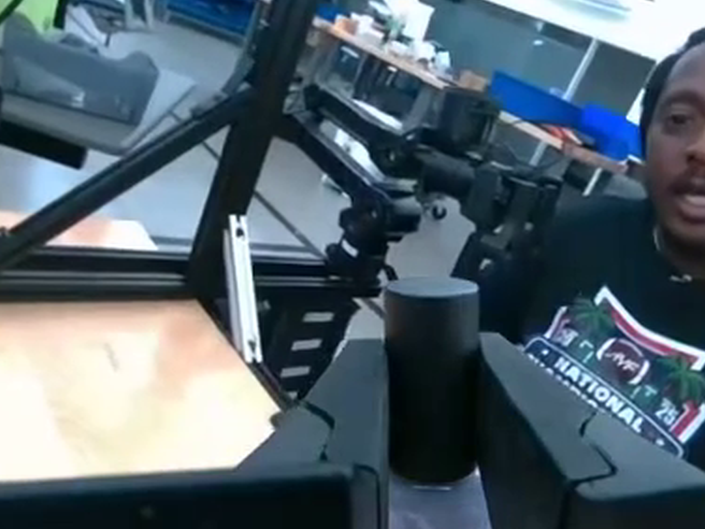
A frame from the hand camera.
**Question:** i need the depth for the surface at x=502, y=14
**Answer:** 460.9 cm.

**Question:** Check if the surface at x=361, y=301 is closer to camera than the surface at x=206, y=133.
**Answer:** No.

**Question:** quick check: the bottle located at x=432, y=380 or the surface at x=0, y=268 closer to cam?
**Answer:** The bottle located at x=432, y=380.

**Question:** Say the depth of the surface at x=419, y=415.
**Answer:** 9.2 cm.

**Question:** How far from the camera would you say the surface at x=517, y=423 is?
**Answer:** 7.3 cm.

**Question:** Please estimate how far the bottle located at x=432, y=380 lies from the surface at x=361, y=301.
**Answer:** 74.3 cm.

